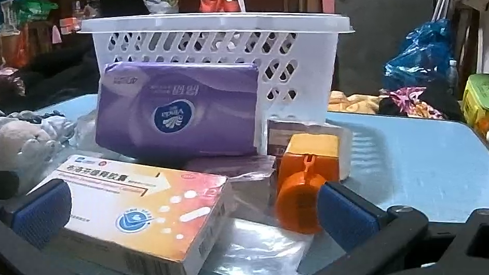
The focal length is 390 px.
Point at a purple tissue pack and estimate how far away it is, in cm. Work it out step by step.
Position in the image: (158, 111)
Endpoints: (97, 110), (257, 114)
Size in the image = √((257 - 97)² + (114 - 110)²) = 160 px
Actual size ≈ 11.8 cm
Depth = focal length · actual size / size in the image = 390 · 11.8 / 160 = 28.8 cm
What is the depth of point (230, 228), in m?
0.218
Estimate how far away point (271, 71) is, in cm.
34.9
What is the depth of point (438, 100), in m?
1.123
